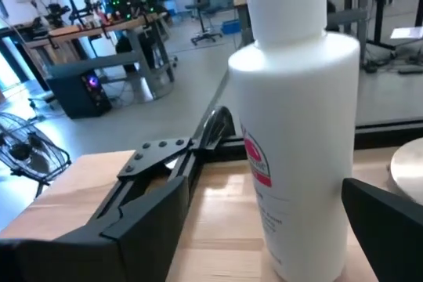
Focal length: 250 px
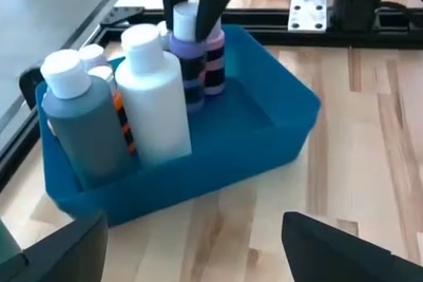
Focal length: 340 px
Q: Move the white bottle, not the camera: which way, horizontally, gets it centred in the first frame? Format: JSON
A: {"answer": "left"}
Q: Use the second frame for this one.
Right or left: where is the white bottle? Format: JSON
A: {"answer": "left"}
